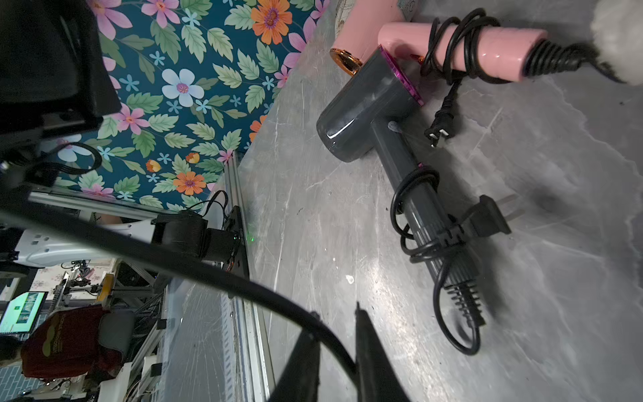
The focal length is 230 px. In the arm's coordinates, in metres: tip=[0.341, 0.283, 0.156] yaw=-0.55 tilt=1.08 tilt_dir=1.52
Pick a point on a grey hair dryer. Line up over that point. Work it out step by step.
Grey hair dryer: pixel (358, 123)
Where the gripper would land: (439, 316)
Gap right in the picture ≈ -0.039 m
Gap up in the picture ≈ 0.177 m
Picture right, in the arm's axes = (cos(yaw), sin(yaw)) = (cos(-0.55), sin(-0.55)) = (0.853, -0.523)
Picture up, in the arm's axes = (-sin(yaw), cos(yaw)) = (0.523, 0.853)
Move = gap right × picture right + gap up × picture up = -0.039 × (0.853, -0.523) + 0.177 × (0.523, 0.853) = (0.059, 0.171) m
New position = tip + move = (0.341, 0.283) + (0.059, 0.171) = (0.400, 0.454) m
Length of the move = √(0.059² + 0.171²) = 0.181 m
Already lined up (within 0.02 m)? 0.181 ≥ 0.02, so no
